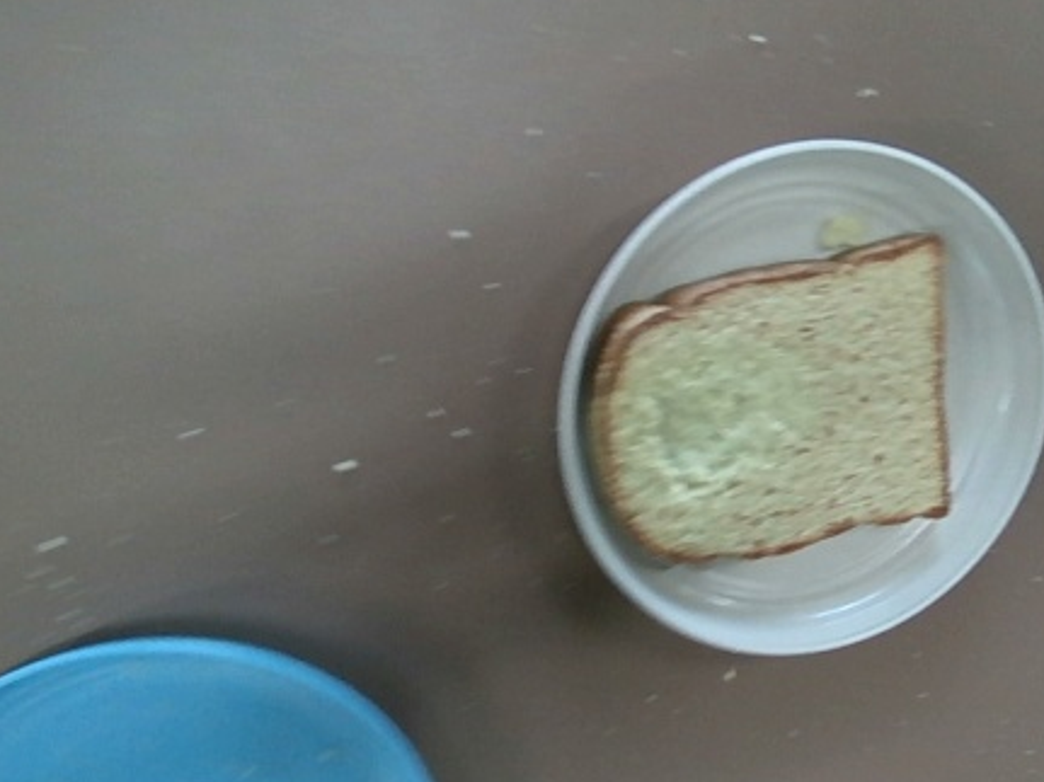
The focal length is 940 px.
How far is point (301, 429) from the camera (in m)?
0.332
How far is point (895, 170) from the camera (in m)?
0.341
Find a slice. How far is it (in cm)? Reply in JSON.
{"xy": [766, 420], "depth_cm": 35.5}
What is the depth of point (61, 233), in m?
0.296
